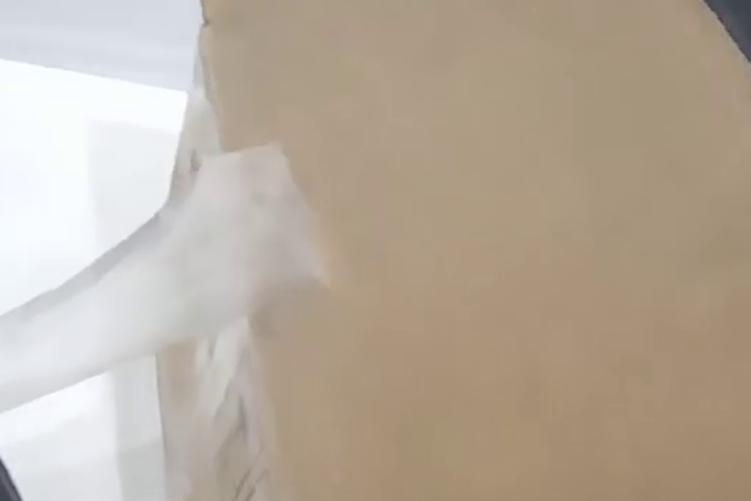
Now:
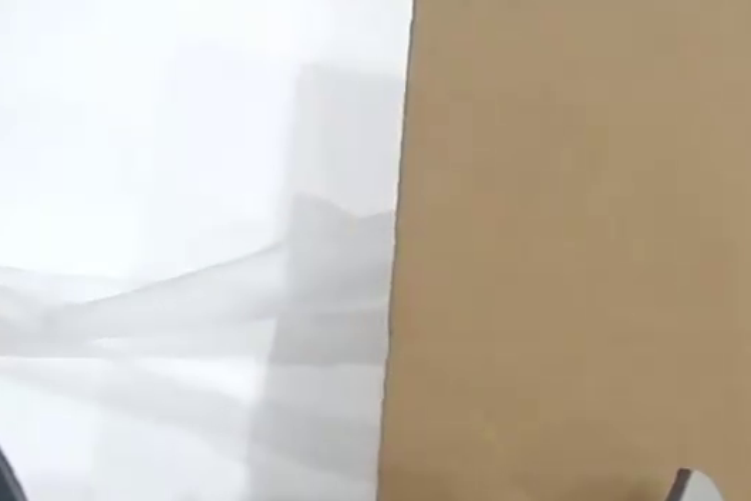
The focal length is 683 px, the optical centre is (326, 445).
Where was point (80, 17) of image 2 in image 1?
out of view
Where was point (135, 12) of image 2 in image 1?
out of view
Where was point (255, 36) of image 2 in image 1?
out of view
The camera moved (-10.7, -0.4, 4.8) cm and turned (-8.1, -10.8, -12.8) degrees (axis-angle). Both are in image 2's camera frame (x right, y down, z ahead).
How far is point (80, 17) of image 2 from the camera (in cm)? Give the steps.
In image 1: out of view, so can't triangulate
Estimated depth ≈ 28.4 cm
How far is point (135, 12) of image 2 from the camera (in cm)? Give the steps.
In image 1: out of view, so can't triangulate
Estimated depth ≈ 29.3 cm
